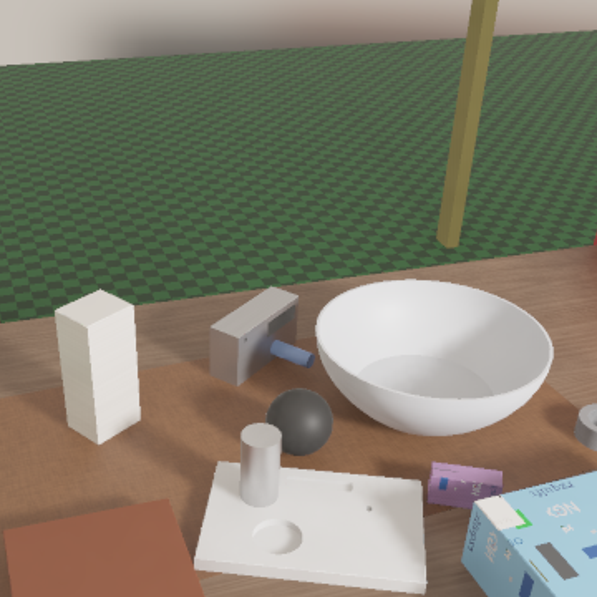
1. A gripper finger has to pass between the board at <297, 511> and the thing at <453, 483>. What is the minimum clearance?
0.5 cm
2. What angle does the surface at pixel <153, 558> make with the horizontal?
0 degrees
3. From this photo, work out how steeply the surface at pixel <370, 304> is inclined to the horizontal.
71 degrees
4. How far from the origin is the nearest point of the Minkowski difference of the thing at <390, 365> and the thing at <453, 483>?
3.6 cm
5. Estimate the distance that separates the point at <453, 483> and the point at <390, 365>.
19.6 cm
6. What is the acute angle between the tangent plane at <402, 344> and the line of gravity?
45 degrees
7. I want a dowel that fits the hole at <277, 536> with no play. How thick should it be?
3.8 cm
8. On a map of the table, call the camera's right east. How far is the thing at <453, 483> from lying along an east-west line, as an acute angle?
8 degrees
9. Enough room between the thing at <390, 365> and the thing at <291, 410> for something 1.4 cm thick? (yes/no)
yes
